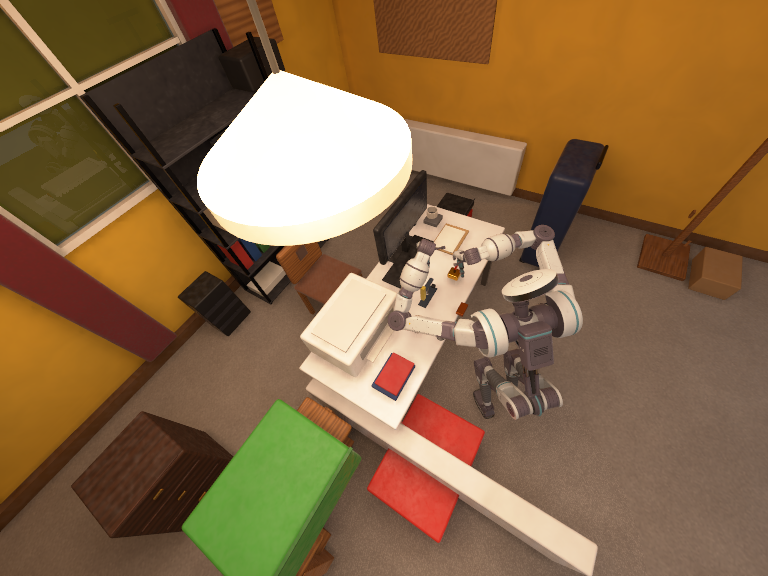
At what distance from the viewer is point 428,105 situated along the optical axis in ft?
11.17

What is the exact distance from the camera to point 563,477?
6.952 feet

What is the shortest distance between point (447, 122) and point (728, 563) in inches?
155.22

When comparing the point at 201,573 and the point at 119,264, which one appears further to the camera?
the point at 119,264

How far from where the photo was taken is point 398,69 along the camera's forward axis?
328.4 centimetres

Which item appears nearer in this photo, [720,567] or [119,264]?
[720,567]

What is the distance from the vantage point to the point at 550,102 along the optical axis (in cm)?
278.5

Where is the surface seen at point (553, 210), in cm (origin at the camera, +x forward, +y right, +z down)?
(251.4, 134.3, -61.4)

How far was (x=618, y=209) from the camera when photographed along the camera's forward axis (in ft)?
10.38

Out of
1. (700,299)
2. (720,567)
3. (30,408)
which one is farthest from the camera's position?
(700,299)

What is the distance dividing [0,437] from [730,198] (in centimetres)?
578.9

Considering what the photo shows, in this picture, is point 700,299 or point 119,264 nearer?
point 119,264

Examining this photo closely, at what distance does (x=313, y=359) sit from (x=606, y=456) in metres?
2.08

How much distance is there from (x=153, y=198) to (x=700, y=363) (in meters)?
4.37

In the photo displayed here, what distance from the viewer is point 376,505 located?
7.067 feet

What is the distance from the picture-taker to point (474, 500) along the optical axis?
166.3 cm

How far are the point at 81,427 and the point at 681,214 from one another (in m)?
5.50

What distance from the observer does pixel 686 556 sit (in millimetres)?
1838

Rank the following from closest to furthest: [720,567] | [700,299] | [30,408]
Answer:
[720,567] → [30,408] → [700,299]

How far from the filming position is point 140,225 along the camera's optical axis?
2.43 m

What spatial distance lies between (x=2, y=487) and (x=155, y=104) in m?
2.94

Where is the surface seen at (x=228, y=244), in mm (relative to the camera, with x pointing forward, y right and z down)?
(2522, -1236, -346)

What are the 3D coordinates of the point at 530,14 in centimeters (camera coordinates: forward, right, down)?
(242.0, 111.7, -208.6)
